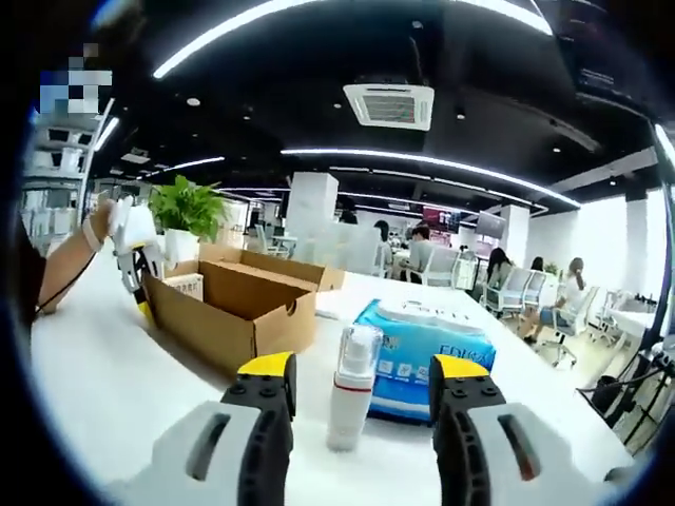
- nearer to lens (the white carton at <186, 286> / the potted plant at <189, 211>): white carton
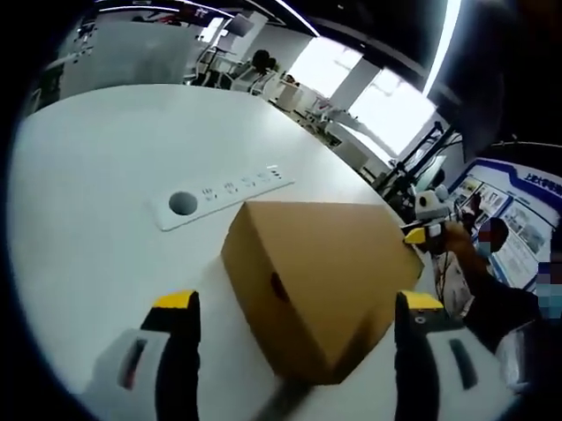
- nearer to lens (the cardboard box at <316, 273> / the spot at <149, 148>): cardboard box at <316, 273>
